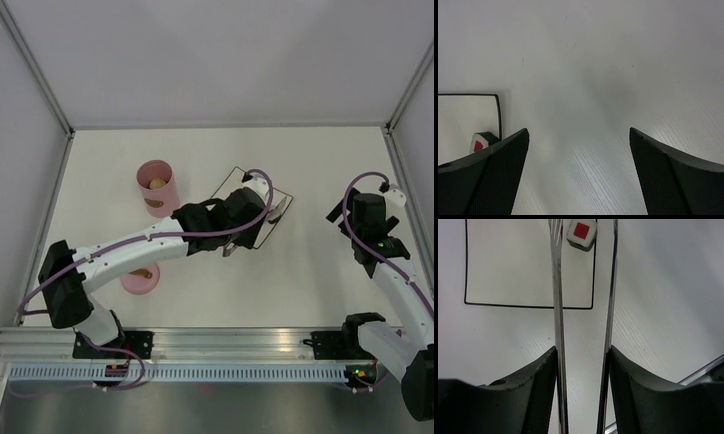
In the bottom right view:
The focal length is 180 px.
gap fingertips the plate at pixel column 505, row 268:
23.4 centimetres
